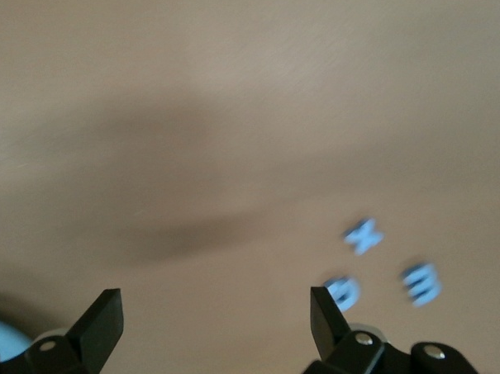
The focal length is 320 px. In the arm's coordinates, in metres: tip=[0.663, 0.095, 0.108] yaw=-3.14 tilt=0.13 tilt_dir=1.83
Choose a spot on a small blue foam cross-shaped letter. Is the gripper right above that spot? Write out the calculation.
Small blue foam cross-shaped letter: at (363, 235)
Where the gripper would land: (218, 216)
Gap right in the image ≈ 0.128 m
Gap up in the image ≈ -0.022 m
Image right, in the arm's axes = (cos(yaw), sin(yaw)) = (cos(-3.14), sin(-3.14)) = (-1.000, -0.002)
Image up, in the arm's axes = (-sin(yaw), cos(yaw)) = (0.002, -1.000)
Move = gap right * image right + gap up * image up = 0.128 * (-1.000, -0.002) + (-0.022) * (0.002, -1.000) = (-0.128, 0.022) m
Target = tip + move = (0.663, 0.095) + (-0.128, 0.022) = (0.535, 0.117) m
Distance to move = sqrt((-0.128)^2 + 0.022^2) = 0.130 m
Lined up (within 0.02 m)? 0.130 >= 0.02, so no
